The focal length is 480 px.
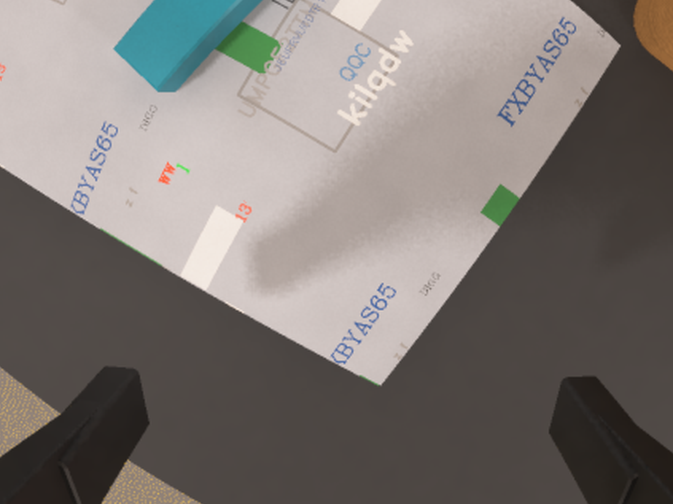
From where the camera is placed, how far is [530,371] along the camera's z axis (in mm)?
165

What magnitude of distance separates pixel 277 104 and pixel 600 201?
0.358 feet

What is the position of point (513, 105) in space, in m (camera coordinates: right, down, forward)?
(0.049, -0.041, 0.123)

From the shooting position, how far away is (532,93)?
0.400ft

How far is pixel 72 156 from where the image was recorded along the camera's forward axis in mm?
129

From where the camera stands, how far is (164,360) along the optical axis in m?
0.17

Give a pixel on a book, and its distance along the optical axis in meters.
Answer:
(290, 116), 0.126 meters

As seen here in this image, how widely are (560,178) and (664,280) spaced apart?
6.3 centimetres

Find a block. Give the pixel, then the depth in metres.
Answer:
[209, 0], 0.102 metres

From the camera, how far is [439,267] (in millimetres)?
138

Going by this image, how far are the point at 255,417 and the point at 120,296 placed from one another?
68 millimetres

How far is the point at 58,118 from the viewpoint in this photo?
0.412ft

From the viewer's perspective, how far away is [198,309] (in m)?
0.16

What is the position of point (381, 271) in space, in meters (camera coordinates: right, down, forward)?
(0.013, 0.006, 0.139)

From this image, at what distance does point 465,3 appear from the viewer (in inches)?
4.53
